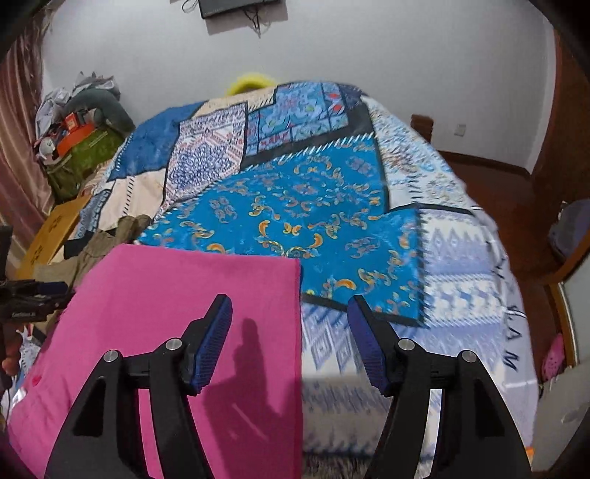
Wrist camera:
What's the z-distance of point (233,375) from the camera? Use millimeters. ~127 millimetres
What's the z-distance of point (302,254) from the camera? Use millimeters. ~178 millimetres
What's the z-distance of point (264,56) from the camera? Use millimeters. ~871 millimetres
